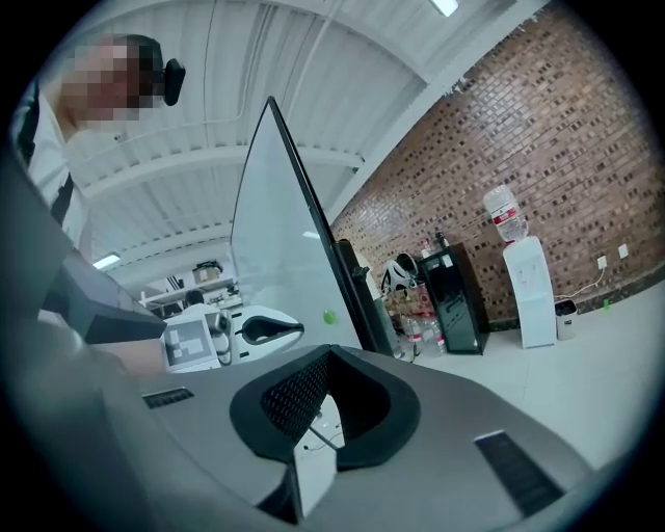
**What's the camera's distance to the point at 222,267? Round it. Write numbers in words.**
two hundred seventy-three centimetres

**What's the camera's distance to the point at 427,354? Round it. Write numbers in words.**
one hundred fifty-one centimetres

**What's the camera's distance to the point at 268,348? Round it. Write numbers in words.**
twenty centimetres

**What's the camera's distance to the point at 315,133? Round it. Write numbers in words.**
one hundred sixty-five centimetres

**What's the camera's distance to the point at 207,247? Round it. Write numbers in words.**
two hundred sixty-one centimetres

**What's the camera's distance to the point at 322,163? Round it. Write numbers in words.**
two hundred six centimetres

